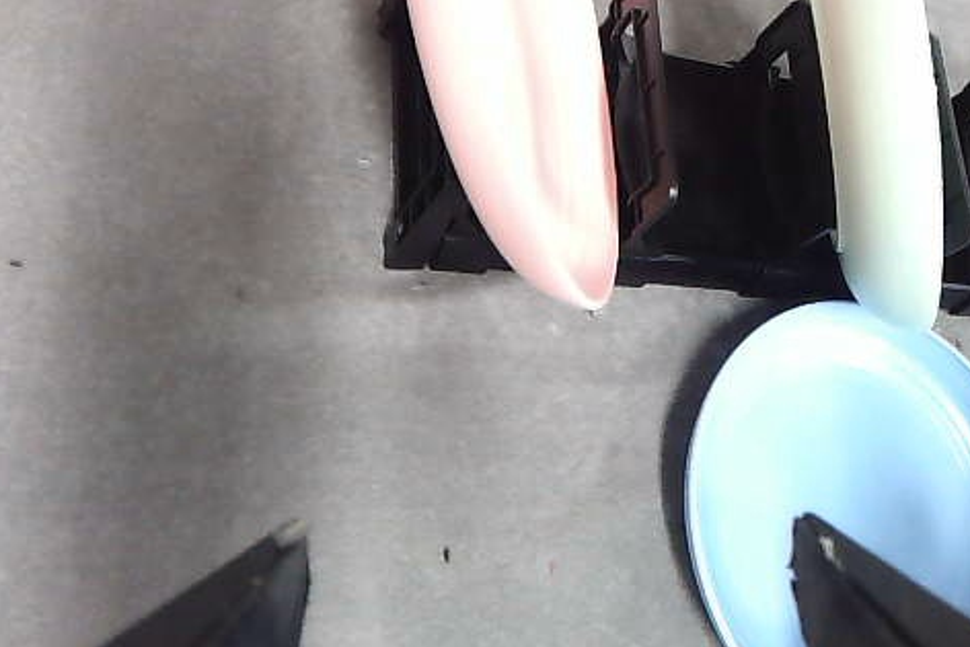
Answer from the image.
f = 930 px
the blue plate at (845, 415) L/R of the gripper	right
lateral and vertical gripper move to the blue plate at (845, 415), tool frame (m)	right 0.136, down 0.123
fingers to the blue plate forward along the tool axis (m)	0.290
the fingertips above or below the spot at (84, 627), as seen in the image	above
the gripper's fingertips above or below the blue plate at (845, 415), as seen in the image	below
